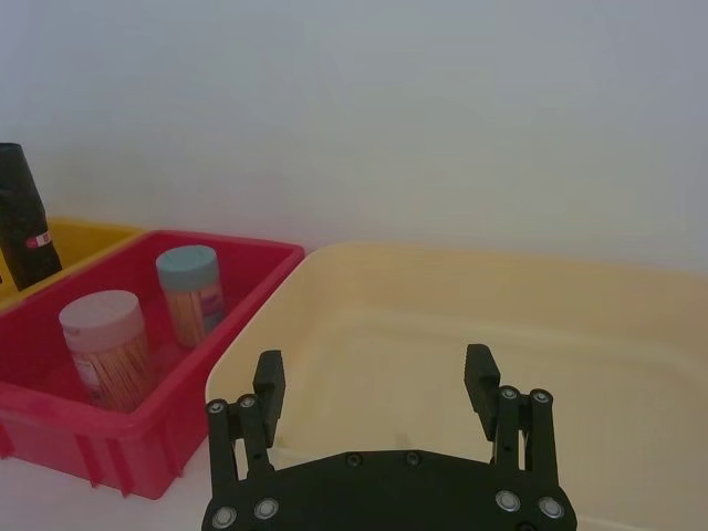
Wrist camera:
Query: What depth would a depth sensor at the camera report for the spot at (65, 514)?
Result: Around 25.2cm.
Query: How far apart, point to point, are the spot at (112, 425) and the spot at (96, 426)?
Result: Around 0.8cm.
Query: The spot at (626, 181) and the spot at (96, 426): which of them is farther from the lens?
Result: The more distant is the spot at (626, 181).
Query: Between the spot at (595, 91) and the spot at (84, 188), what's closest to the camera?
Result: That would be the spot at (595, 91).
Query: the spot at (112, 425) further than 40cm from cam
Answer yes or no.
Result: no
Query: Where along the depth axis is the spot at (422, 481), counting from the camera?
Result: Approximately 10.7cm.
